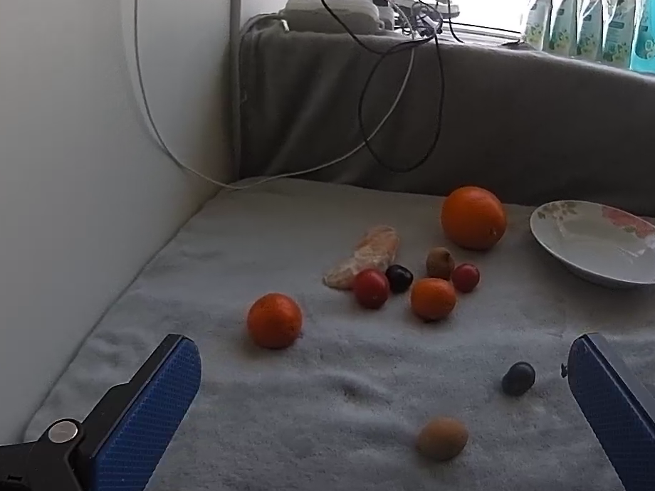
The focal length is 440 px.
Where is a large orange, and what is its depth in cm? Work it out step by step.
Position in the image: (474, 220)
Opposite edges: (441, 218), (506, 218)
Span in the image = 506 - 441 = 65 px
True span ≈ 6.6 cm
Distance = focal length · true span / span in the image = 440 · 6.6 / 65 = 44.7 cm
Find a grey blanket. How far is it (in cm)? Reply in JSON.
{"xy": [292, 470], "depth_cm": 20.4}
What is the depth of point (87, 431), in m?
0.06
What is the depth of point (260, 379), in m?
0.26
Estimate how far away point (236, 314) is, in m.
0.32
